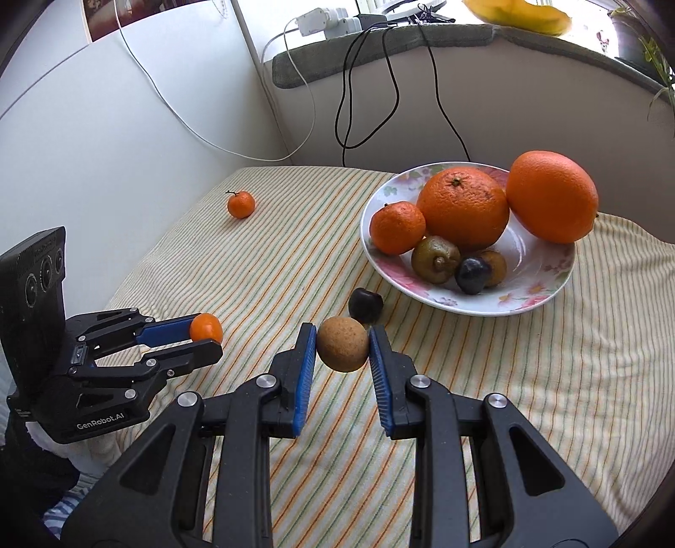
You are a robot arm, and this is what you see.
sensor-to-round brown fruit near (343, 344) distance:
10.9 centimetres
measured depth of the mandarin near (397, 228):
16.3 centimetres
the mandarin near (397, 228) physical width:
3.9 centimetres
Distance (the flowered plate near (544, 287), the dark plum near (365, 304)):
12.5 centimetres
the dark plum near (365, 304) camera depth:
17.5 centimetres
